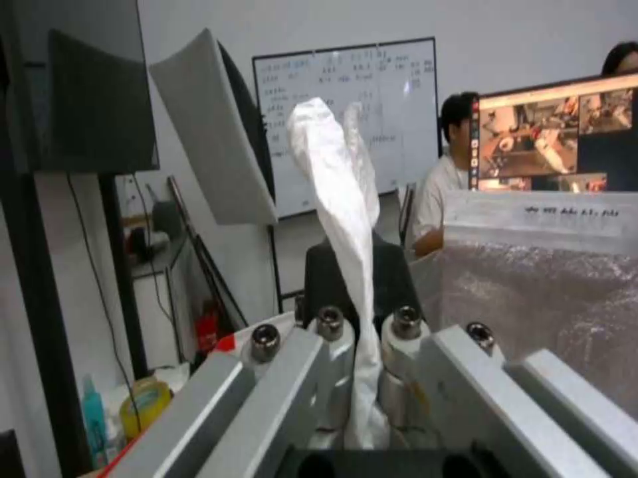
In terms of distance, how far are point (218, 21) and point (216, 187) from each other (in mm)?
1372

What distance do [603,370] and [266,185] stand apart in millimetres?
1440

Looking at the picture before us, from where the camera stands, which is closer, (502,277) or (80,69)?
(502,277)

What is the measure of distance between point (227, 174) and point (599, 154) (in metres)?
1.46

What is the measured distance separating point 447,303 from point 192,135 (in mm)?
1577

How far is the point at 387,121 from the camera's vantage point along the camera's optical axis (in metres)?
2.81

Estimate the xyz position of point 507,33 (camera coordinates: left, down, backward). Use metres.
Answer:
(-1.772, -1.451, -3.032)

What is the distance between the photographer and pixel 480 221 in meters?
0.24

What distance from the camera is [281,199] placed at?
261.8 centimetres

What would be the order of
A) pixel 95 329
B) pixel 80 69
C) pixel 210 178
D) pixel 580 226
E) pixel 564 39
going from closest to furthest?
pixel 580 226
pixel 80 69
pixel 95 329
pixel 210 178
pixel 564 39

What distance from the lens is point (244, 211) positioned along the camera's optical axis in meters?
1.65

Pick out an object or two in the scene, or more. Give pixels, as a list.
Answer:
- crumpled white tissue (339,192)

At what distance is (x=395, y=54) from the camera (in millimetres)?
2744

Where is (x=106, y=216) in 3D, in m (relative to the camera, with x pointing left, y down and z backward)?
(0.750, -0.056, -1.120)

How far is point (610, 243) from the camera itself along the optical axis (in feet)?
0.66

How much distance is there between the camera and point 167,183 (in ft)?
8.35

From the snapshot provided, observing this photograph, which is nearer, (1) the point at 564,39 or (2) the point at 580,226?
(2) the point at 580,226

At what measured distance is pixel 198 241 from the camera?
2.57 metres
